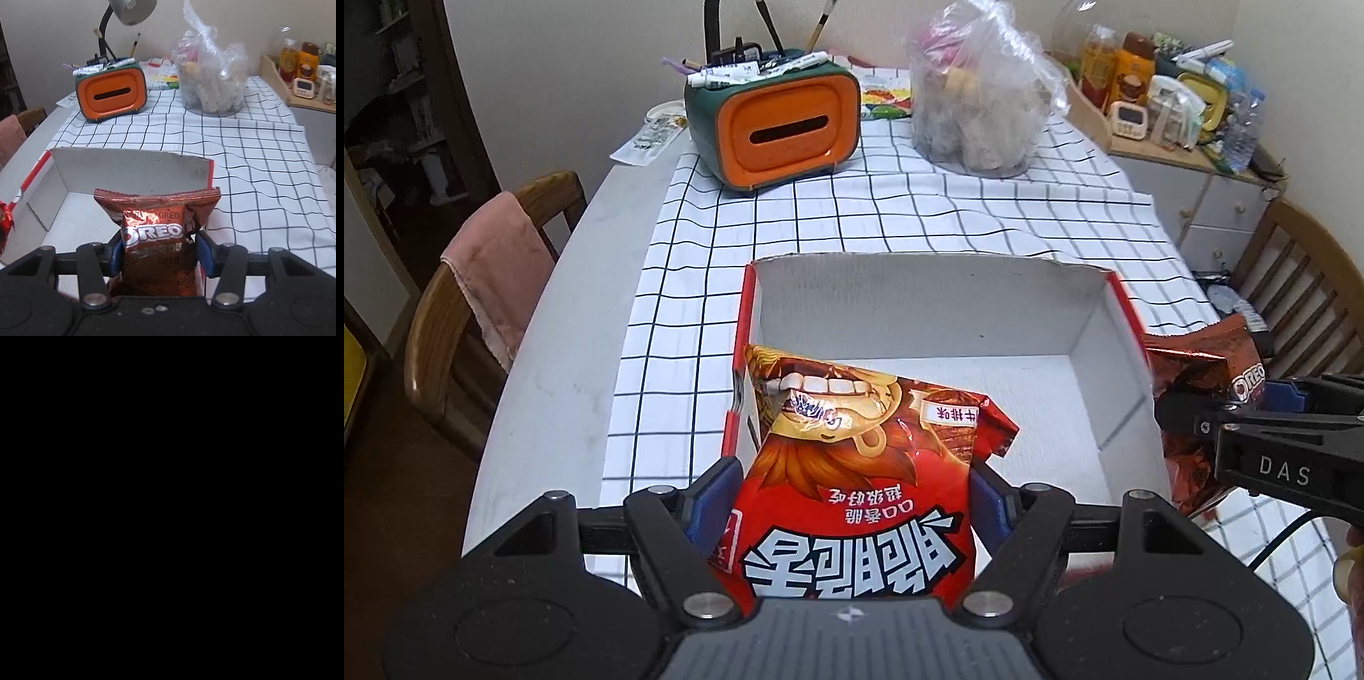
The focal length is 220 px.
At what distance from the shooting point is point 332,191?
0.67m

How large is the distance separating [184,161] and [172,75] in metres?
0.58

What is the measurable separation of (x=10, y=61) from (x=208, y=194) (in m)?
1.32

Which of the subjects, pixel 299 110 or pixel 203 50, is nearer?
pixel 203 50

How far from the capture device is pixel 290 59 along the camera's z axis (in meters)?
0.64

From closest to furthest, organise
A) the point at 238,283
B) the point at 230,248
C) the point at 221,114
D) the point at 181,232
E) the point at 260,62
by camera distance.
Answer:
the point at 238,283, the point at 230,248, the point at 181,232, the point at 221,114, the point at 260,62

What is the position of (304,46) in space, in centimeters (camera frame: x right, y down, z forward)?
(47.6, -43.3, 59.1)

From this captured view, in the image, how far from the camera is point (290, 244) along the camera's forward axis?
0.30 meters

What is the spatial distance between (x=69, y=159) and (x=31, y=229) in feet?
0.45

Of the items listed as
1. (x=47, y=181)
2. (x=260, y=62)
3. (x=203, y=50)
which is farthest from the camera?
(x=260, y=62)

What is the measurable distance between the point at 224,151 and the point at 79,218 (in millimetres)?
327

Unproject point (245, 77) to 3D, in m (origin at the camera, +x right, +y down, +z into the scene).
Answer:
(0.210, -0.248, 0.548)

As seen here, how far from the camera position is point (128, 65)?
562 millimetres

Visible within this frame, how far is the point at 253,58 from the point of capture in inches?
32.17

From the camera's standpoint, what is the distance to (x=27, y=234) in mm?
296

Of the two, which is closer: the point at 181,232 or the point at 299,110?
the point at 181,232

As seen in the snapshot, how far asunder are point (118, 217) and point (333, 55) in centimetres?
107.7

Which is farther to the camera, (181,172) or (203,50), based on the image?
(203,50)

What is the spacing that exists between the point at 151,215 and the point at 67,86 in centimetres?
110.4

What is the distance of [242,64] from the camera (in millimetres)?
521

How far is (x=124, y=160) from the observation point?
13.47 inches

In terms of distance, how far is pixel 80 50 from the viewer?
0.87 meters

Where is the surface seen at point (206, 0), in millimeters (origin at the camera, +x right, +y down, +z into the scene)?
(153, -661, 694)
